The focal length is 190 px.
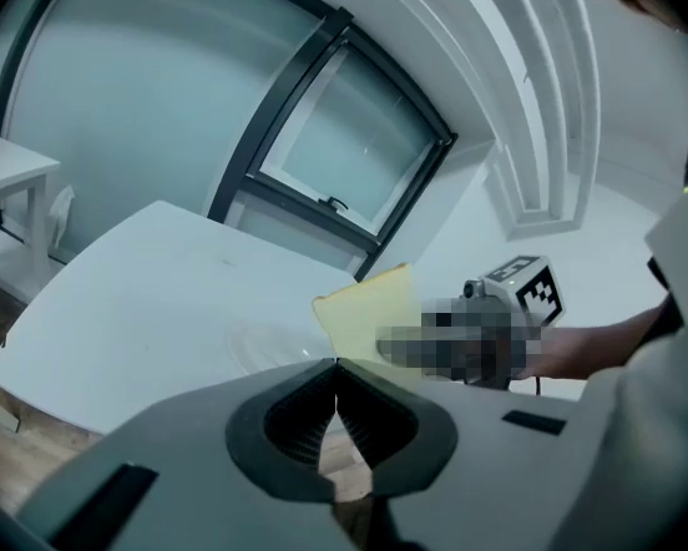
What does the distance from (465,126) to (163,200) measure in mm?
1610

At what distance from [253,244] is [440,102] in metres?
1.18

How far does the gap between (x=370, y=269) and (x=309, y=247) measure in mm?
411

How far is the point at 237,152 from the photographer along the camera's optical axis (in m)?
0.57

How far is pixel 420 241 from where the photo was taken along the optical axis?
968 mm

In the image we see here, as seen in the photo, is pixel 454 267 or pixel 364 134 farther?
pixel 454 267

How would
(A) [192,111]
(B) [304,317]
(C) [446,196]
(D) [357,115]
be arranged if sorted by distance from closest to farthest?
(B) [304,317]
(A) [192,111]
(D) [357,115]
(C) [446,196]

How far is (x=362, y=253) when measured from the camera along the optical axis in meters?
1.22

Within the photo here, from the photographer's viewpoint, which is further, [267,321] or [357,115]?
[357,115]

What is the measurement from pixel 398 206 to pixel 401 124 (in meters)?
0.47

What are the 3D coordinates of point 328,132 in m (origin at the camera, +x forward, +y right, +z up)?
(0.740, -0.066, 0.667)

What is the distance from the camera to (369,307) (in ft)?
0.62

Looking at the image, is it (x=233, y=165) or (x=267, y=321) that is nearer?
(x=267, y=321)

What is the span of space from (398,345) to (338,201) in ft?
2.92

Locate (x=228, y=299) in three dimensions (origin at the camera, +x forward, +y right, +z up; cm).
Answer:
(31.1, -21.1, -4.7)

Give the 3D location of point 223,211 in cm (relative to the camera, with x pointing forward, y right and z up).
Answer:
(67.7, -50.6, 26.8)

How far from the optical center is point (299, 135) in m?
0.70

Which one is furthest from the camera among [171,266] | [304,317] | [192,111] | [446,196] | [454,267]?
[454,267]

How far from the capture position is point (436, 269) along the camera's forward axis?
1.08 metres

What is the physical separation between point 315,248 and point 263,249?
0.52 meters

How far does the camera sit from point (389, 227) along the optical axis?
1.11 metres

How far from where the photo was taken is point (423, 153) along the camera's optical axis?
3.187 feet

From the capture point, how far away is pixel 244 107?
0.55 metres
